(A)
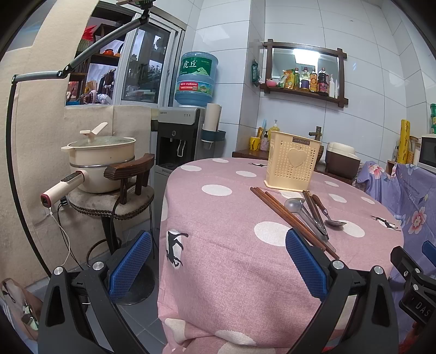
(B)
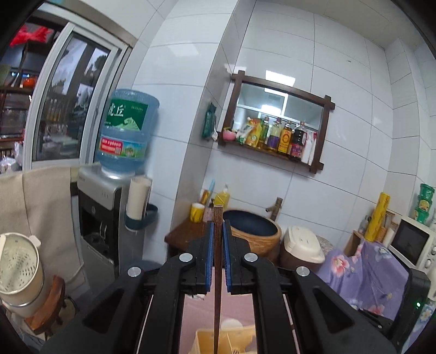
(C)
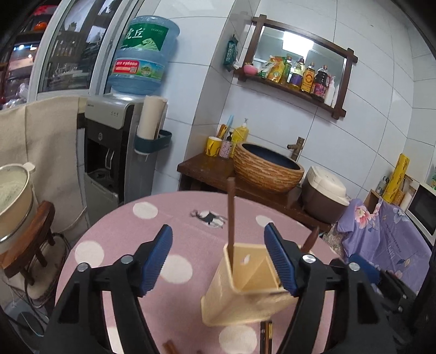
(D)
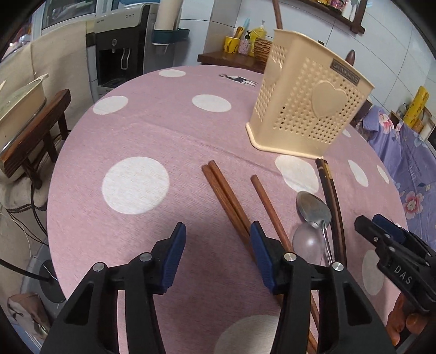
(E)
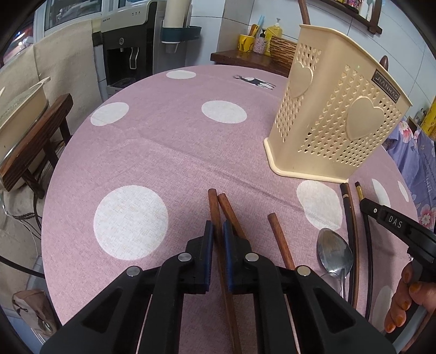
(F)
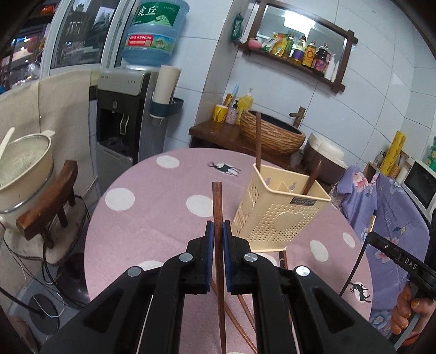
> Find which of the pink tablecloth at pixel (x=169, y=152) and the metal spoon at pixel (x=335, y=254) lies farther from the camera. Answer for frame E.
the pink tablecloth
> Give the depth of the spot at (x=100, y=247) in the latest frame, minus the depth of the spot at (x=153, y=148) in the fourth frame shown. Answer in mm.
33 mm
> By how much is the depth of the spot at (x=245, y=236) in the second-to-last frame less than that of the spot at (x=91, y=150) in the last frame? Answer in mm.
612 mm
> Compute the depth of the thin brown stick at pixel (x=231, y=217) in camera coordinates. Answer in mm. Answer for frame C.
180 mm
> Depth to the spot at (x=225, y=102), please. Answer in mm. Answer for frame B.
1090 mm
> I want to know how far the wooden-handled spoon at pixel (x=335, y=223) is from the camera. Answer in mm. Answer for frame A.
259 mm
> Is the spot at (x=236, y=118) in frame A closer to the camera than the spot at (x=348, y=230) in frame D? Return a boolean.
false
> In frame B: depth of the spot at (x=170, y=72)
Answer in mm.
755 mm
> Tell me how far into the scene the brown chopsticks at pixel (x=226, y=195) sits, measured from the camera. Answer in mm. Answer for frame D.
157 mm
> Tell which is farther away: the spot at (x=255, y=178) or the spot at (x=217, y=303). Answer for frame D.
the spot at (x=255, y=178)
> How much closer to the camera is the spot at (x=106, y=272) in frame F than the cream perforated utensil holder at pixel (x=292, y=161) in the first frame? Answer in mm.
229 mm
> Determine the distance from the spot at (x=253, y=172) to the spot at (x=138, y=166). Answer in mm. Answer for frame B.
729 mm
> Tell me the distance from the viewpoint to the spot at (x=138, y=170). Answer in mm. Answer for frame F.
408 mm
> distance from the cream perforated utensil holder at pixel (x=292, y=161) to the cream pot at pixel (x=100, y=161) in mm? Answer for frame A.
565 mm
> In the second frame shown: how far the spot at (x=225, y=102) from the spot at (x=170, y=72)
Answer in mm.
465 mm
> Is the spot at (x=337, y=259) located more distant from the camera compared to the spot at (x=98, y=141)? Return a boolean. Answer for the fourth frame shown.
false
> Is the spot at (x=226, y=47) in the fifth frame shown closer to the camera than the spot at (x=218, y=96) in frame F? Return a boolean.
true
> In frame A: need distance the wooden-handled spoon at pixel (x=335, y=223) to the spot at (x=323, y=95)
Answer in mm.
1188 mm
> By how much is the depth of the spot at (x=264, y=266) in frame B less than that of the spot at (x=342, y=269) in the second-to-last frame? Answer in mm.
30 mm
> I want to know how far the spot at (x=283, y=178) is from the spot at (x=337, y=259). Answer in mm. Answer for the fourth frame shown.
115 mm
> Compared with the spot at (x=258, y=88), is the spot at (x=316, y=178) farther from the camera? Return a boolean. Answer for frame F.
false
